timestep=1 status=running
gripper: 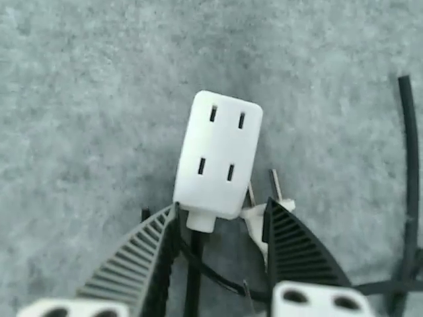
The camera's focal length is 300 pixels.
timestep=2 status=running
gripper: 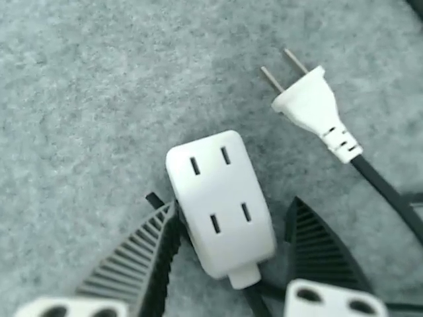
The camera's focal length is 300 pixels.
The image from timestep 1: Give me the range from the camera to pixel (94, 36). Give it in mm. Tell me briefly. 142 millimetres from the camera.
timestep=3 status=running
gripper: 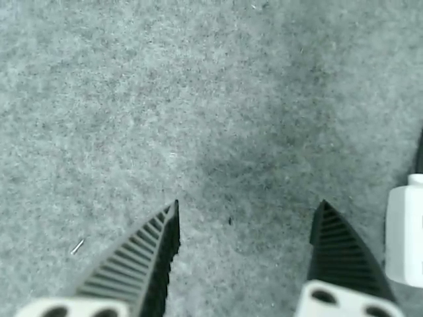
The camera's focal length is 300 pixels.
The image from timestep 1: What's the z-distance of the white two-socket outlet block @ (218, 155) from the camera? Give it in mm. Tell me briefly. It's about 123 millimetres away.
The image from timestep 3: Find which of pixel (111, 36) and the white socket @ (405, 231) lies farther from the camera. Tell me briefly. Pixel (111, 36) lies farther out.
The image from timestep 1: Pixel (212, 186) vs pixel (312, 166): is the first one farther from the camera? No
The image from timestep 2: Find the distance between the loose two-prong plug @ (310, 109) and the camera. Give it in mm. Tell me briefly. The camera is 121 millimetres from the loose two-prong plug @ (310, 109).
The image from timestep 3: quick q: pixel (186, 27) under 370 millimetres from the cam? Yes
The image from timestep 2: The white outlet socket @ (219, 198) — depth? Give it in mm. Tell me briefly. 116 millimetres.
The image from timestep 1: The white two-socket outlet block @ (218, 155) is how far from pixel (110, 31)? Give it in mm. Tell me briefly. Best guess: 82 millimetres.
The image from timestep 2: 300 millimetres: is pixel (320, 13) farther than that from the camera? No
